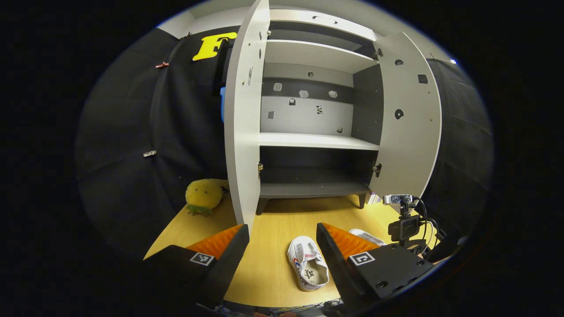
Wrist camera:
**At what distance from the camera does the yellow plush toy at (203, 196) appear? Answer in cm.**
46.2 centimeters

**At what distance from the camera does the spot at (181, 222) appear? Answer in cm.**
38.2 centimeters

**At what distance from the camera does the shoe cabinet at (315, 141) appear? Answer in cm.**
47.2 centimeters

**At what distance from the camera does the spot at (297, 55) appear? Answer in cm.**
47.9 centimeters

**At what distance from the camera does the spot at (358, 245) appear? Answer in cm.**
8.4 centimeters

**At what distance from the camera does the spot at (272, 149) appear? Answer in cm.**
71.1 centimeters

